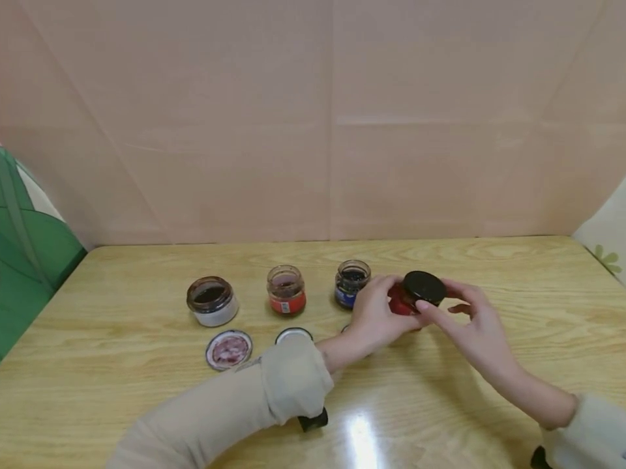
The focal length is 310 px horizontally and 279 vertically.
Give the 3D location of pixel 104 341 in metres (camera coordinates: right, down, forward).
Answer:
(-0.309, 0.178, 0.477)

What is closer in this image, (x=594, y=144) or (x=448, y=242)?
(x=594, y=144)

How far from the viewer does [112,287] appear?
565mm

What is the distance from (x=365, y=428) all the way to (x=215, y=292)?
30.4 cm

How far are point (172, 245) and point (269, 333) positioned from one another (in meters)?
0.310

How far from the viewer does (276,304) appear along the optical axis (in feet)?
1.538

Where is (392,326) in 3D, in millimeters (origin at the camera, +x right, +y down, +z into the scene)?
(92, 118, 350)

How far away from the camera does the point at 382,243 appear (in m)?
0.629

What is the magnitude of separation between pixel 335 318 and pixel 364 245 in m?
0.192

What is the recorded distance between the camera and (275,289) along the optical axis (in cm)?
45.7

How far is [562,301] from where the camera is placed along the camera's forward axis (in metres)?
0.507

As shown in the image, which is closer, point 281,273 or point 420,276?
point 420,276

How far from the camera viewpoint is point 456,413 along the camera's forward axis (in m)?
0.381

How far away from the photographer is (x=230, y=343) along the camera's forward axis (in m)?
0.469

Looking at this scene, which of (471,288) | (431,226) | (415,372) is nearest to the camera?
(471,288)

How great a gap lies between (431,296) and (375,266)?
19.5 centimetres

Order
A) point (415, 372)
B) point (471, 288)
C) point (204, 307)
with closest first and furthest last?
point (471, 288) → point (415, 372) → point (204, 307)

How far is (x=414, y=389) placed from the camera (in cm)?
40.8

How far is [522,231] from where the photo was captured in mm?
634

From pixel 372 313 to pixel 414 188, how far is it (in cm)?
28.1

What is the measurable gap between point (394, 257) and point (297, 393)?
369 millimetres

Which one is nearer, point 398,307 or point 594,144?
point 398,307

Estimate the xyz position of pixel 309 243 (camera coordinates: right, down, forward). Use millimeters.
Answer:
(-6, 21, 639)
